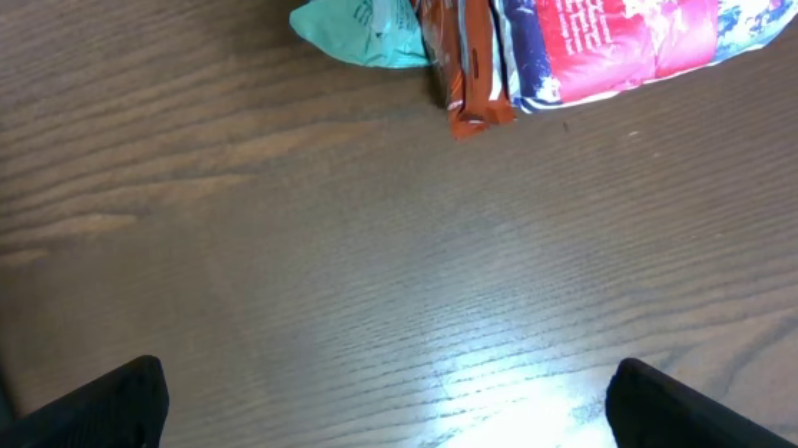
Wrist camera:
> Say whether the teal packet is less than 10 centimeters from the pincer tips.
No.
